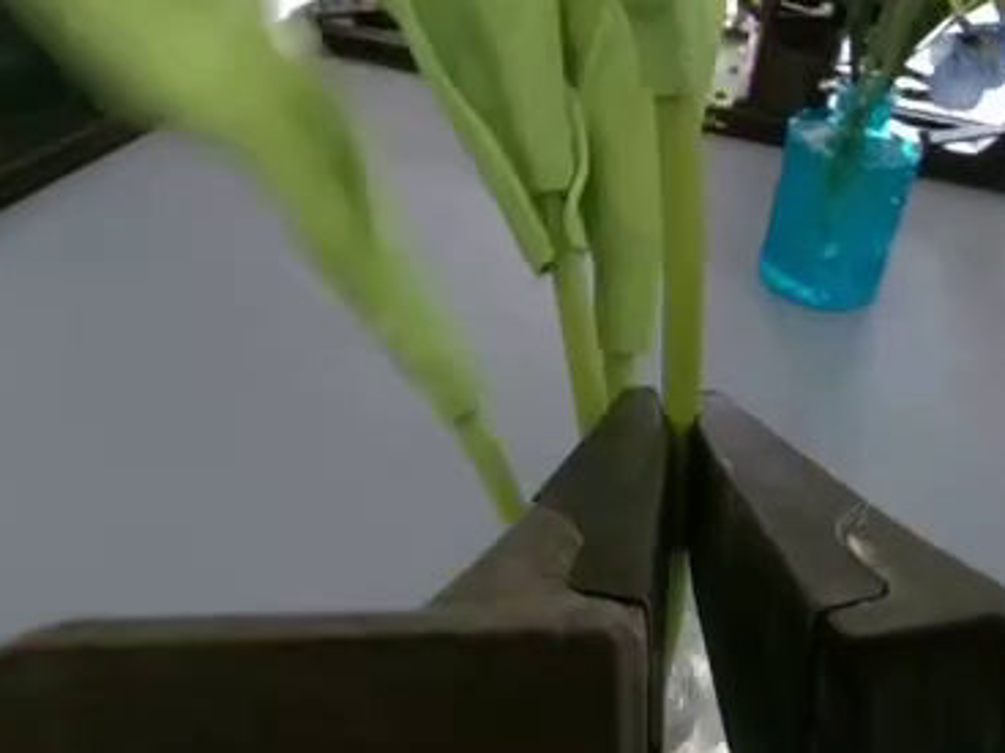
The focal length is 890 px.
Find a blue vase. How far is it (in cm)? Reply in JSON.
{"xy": [847, 175], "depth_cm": 40.7}
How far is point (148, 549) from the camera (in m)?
0.29
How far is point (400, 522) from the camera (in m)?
0.31
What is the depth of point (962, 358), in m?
0.42
